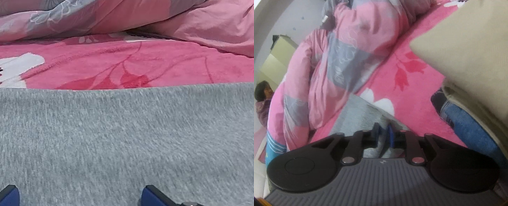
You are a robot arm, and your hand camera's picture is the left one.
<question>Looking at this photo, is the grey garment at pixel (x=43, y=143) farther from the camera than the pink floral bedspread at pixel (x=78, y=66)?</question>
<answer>Nope.</answer>
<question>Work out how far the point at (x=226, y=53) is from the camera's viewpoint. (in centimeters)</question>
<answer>48 centimeters.</answer>
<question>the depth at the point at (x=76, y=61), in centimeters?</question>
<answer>39 centimeters.</answer>
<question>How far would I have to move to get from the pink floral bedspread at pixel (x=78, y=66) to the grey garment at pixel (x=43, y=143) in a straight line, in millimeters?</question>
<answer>199 millimeters.</answer>
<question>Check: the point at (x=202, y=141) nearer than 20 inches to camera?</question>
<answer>Yep.</answer>
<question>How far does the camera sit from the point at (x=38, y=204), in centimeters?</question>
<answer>14 centimeters.</answer>
